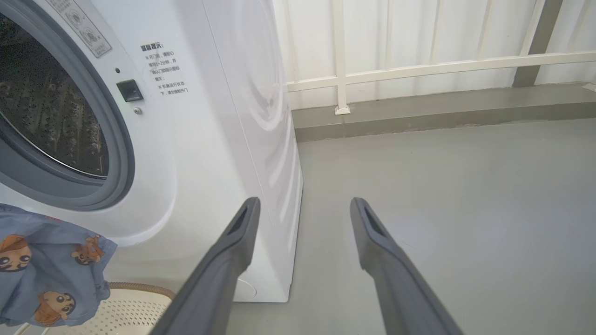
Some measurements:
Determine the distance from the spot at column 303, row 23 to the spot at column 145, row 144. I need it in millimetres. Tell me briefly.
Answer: Looks like 807 millimeters.
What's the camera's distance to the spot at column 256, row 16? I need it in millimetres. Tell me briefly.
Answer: 356 millimeters or so.
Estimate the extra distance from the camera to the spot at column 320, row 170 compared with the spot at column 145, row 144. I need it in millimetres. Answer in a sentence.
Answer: The spot at column 320, row 170 is farther by 551 millimeters.
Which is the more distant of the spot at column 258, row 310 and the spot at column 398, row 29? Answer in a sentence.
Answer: It would be the spot at column 398, row 29.
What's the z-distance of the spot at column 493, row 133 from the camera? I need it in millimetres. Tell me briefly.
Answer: Around 835 millimeters.
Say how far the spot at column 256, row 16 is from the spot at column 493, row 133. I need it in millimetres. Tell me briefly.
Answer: Approximately 933 millimeters.
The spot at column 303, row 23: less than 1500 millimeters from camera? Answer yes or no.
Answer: Yes.
